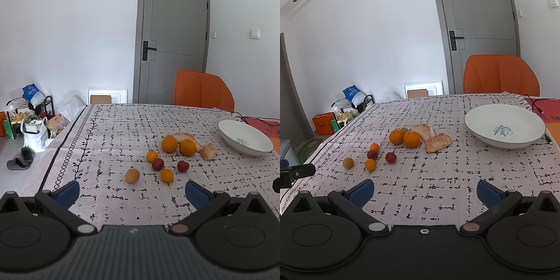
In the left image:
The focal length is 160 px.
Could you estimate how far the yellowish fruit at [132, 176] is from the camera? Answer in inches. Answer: Maybe 10.8in.
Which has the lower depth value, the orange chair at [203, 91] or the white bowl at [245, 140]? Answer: Looks like the white bowl.
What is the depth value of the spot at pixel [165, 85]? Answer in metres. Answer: I'd say 1.829m.
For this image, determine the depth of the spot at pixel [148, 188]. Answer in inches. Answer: The camera is 10.8in from the spot at pixel [148, 188].
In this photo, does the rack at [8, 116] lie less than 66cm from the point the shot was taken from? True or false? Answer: False.
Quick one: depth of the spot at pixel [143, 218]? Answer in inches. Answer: Estimated at 8.6in.
